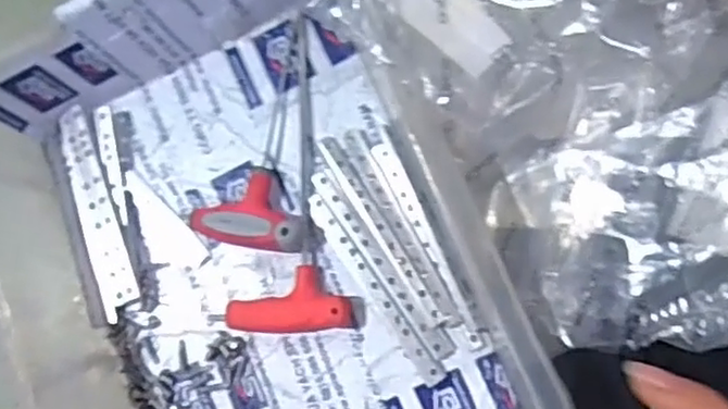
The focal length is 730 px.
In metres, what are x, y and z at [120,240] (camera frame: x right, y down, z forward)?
(-0.154, 0.023, 0.460)

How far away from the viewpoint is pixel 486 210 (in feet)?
1.352

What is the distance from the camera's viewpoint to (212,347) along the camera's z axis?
17.80 inches

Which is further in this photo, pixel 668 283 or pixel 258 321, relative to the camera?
pixel 258 321

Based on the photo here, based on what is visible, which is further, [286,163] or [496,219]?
[286,163]

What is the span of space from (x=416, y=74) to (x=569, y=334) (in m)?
0.155

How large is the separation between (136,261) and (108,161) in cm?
6.6

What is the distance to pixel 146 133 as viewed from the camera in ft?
1.553

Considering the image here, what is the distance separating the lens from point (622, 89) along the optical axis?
380 millimetres

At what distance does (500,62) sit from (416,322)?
0.515 ft

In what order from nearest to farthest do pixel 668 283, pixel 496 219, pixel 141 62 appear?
pixel 668 283 → pixel 496 219 → pixel 141 62

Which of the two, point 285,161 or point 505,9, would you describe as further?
point 285,161

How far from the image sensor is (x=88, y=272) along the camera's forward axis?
464 millimetres

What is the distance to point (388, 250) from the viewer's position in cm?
43.6

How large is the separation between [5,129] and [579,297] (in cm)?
35.3

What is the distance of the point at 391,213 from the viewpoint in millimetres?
436

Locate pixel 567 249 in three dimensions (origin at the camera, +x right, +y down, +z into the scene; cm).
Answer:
(10.6, 2.3, 37.9)

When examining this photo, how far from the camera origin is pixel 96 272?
1.512ft

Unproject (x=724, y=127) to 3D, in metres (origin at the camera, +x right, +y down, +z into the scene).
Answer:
(0.169, -0.036, 0.343)

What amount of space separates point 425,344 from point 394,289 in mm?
36

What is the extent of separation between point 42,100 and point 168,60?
0.081m

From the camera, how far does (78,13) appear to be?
1.322 feet

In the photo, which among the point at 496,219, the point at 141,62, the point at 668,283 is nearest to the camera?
the point at 668,283
